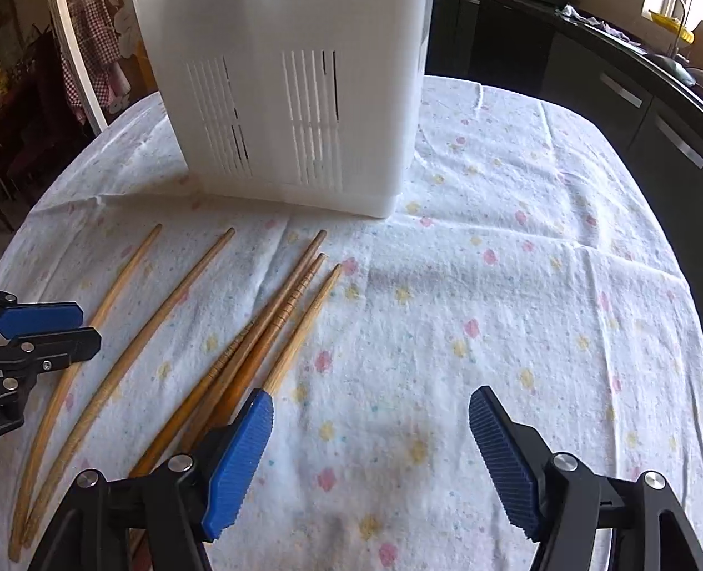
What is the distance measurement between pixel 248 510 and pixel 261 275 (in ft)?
0.36

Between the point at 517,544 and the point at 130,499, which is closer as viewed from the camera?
the point at 130,499

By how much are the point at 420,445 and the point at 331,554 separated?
55 millimetres

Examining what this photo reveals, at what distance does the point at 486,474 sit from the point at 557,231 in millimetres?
152

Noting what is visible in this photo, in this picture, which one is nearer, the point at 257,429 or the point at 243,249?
the point at 257,429

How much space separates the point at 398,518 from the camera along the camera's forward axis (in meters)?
0.10

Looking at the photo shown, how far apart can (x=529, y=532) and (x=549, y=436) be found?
7.6 cm

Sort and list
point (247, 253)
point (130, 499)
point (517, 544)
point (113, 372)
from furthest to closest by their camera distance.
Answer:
1. point (247, 253)
2. point (113, 372)
3. point (517, 544)
4. point (130, 499)

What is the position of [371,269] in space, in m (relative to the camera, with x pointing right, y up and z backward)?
(0.010, 0.008, -0.168)

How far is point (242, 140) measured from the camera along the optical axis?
16.4 centimetres

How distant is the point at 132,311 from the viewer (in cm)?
15.9

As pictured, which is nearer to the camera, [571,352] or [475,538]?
[475,538]

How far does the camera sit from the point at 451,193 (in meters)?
0.20

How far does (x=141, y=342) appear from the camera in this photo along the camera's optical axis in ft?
0.48

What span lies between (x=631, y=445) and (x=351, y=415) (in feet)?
0.45

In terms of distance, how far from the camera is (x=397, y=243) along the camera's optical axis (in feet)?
0.58

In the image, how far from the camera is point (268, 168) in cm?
17.7

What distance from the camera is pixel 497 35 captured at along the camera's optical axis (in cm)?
89.5

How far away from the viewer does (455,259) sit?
0.17 meters

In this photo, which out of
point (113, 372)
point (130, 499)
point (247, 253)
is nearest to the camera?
point (130, 499)

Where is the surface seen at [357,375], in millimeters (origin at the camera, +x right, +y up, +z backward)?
(3, -37, -138)

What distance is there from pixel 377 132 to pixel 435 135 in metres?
0.13

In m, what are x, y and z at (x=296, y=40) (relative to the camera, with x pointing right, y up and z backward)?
(-0.023, 0.099, -0.111)
